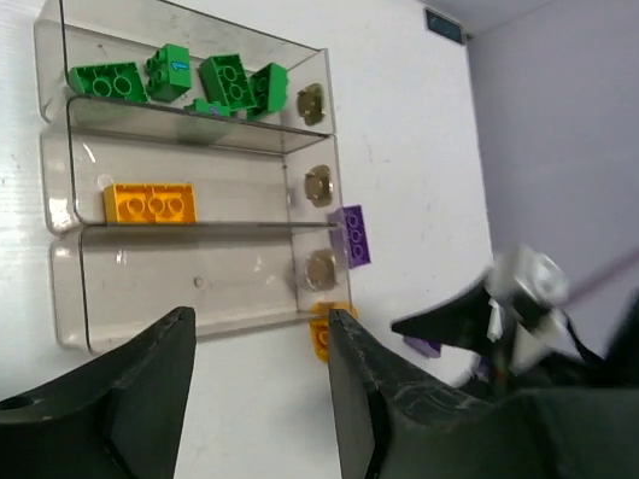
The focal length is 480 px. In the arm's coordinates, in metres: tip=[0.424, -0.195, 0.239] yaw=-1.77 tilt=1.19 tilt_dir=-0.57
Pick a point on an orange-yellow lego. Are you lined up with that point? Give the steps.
Orange-yellow lego: at (129, 203)
Where the gripper would land if lowered straight down: (46, 330)
Gap right in the image ≈ 0.043 m
Gap up in the image ≈ 0.092 m
Image right, in the arm's axes = (cos(yaw), sin(yaw)) = (cos(-1.77), sin(-1.77)) = (-0.198, -0.980)
Image up, in the arm's axes = (-sin(yaw), cos(yaw)) = (0.980, -0.198)
Move = gap right × image right + gap up × image up = 0.043 × (-0.198, -0.980) + 0.092 × (0.980, -0.198) = (0.082, -0.060) m
New position = tip + move = (0.424, -0.195) + (0.082, -0.060) = (0.506, -0.255) m
Length of the move = √(0.082² + (-0.060)²) = 0.102 m
Lined up (within 0.02 m)? 0.102 ≥ 0.02, so no
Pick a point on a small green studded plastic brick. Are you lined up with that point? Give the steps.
Small green studded plastic brick: at (270, 80)
Where the gripper would land if lowered straight down: (46, 330)
Gap right in the image ≈ 0.156 m
Gap up in the image ≈ 0.222 m
Image right, in the arm's axes = (cos(yaw), sin(yaw)) = (cos(-1.77), sin(-1.77)) = (-0.198, -0.980)
Image up, in the arm's axes = (-sin(yaw), cos(yaw)) = (0.980, -0.198)
Move = gap right × image right + gap up × image up = 0.156 × (-0.198, -0.980) + 0.222 × (0.980, -0.198) = (0.187, -0.197) m
New position = tip + move = (0.424, -0.195) + (0.187, -0.197) = (0.611, -0.392) m
Length of the move = √(0.187² + (-0.197)²) = 0.272 m
Lined up (within 0.02 m)? 0.272 ≥ 0.02, so no
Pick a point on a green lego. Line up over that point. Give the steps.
Green lego: at (169, 68)
Where the gripper would land if lowered straight down: (46, 330)
Gap right in the image ≈ 0.058 m
Gap up in the image ≈ 0.195 m
Image right, in the arm's axes = (cos(yaw), sin(yaw)) = (cos(-1.77), sin(-1.77)) = (-0.198, -0.980)
Image up, in the arm's axes = (-sin(yaw), cos(yaw)) = (0.980, -0.198)
Move = gap right × image right + gap up × image up = 0.058 × (-0.198, -0.980) + 0.195 × (0.980, -0.198) = (0.180, -0.095) m
New position = tip + move = (0.424, -0.195) + (0.180, -0.095) = (0.604, -0.290) m
Length of the move = √(0.180² + (-0.095)²) = 0.204 m
Lined up already (within 0.02 m)? 0.204 ≥ 0.02, so no
